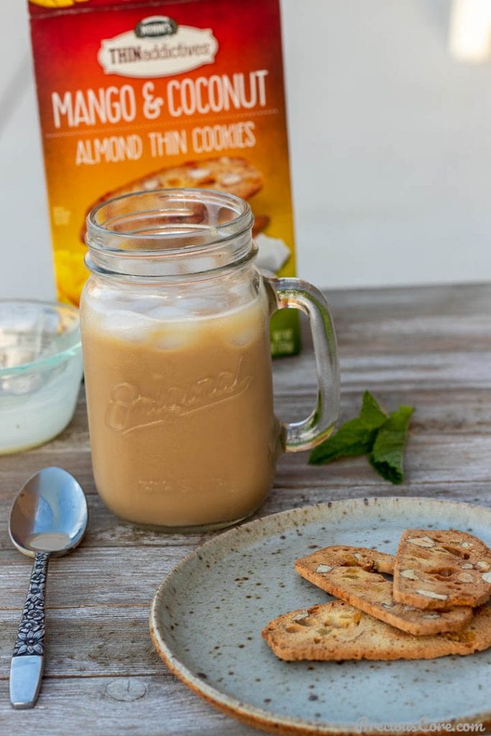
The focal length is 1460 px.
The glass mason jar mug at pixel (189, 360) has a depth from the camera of 22.9 in.
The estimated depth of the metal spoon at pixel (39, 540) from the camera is 23.7 in.
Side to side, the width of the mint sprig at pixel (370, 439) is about 1.6 in.
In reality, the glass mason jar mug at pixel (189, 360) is 4.0 in wide.
